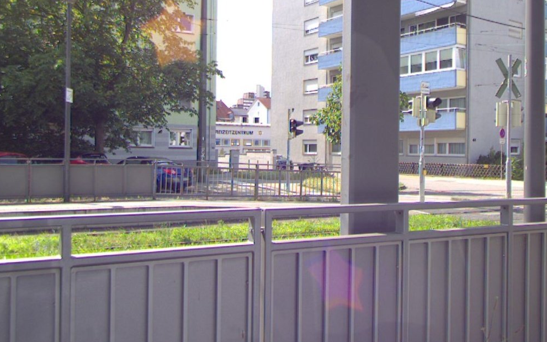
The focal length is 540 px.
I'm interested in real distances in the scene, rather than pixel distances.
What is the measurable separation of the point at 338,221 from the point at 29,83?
15.1m

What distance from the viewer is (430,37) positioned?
3684 cm

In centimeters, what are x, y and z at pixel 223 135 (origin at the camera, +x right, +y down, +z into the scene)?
(-643, -441, 7038)

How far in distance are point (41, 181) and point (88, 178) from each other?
103cm

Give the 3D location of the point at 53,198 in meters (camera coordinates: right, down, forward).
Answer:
(-4.98, 0.59, 12.33)

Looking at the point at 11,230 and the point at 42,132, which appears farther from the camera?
the point at 42,132

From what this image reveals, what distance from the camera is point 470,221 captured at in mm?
11192

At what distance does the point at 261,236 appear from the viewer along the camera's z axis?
9046mm

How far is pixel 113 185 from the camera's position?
13.1m

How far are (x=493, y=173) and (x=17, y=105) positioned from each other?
2671cm

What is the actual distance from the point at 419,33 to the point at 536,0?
36458 millimetres

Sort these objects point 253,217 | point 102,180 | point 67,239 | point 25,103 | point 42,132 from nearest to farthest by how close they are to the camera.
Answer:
point 67,239 → point 253,217 → point 102,180 → point 25,103 → point 42,132

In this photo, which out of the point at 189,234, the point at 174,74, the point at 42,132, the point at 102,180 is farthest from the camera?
the point at 42,132

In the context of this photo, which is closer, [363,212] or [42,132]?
[363,212]

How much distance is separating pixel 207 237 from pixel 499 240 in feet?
15.6

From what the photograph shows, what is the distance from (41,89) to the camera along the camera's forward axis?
20.8 metres

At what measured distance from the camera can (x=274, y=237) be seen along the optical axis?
30.0 feet

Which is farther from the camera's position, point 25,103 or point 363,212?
point 25,103

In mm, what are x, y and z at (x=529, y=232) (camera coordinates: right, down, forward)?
(4575, 1054, 9759)

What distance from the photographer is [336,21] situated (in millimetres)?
2518

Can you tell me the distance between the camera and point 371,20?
8.41ft

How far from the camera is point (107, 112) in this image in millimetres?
24317

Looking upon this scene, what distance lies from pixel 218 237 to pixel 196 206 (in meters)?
2.82
